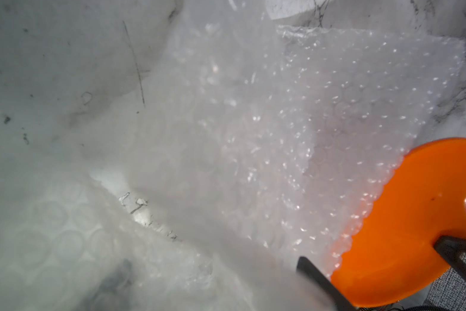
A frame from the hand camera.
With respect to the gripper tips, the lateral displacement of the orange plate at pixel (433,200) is 7 in to the right.
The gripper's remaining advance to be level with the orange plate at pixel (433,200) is 2 in.
